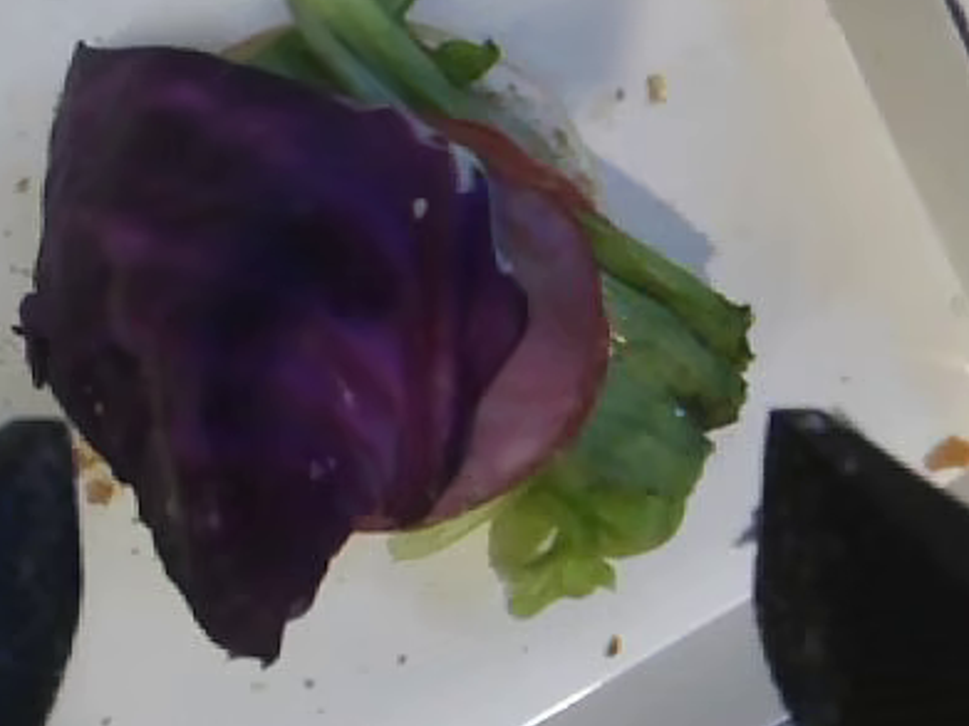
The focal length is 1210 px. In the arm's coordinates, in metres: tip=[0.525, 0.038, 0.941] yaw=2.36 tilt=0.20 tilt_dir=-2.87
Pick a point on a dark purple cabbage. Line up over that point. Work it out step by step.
Dark purple cabbage: at (258, 303)
Spot straight below the gripper: (380, 354)
Error right in the image ≈ -0.016 m
Error up in the image ≈ 0.008 m
Image right, in the arm's axes = (cos(yaw), sin(yaw)) = (cos(2.36), sin(2.36)) = (-0.710, 0.704)
Image up, in the arm's axes = (-sin(yaw), cos(yaw)) = (-0.704, -0.710)
Move = error right × image right + error up × image up = -0.016 × (-0.710, 0.704) + 0.008 × (-0.704, -0.710) = (0.006, -0.017) m
Target = tip + move = (0.525, 0.038) + (0.006, -0.017) = (0.531, 0.021) m
Distance to move = √(0.006² + (-0.017)²) = 0.018 m
Lined up to begin with (within 0.02 m)? 0.018 < 0.02, so yes
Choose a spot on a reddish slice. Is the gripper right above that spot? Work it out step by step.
Reddish slice: at (556, 343)
Spot straight below the gripper: (380, 354)
Error right in the image ≈ 0.026 m
Error up in the image ≈ -0.001 m
Image right, in the arm's axes = (cos(yaw), sin(yaw)) = (cos(2.36), sin(2.36)) = (-0.710, 0.704)
Image up, in the arm's axes = (-sin(yaw), cos(yaw)) = (-0.704, -0.710)
Move = error right × image right + error up × image up = 0.026 × (-0.710, 0.704) + (-0.001) × (-0.704, -0.710) = (-0.018, 0.019) m
Target = tip + move = (0.525, 0.038) + (-0.018, 0.019) = (0.507, 0.057) m
Distance to move = √((-0.018)² + 0.019²) = 0.026 m
Lined up (within 0.02 m)? 0.026 ≥ 0.02, so no
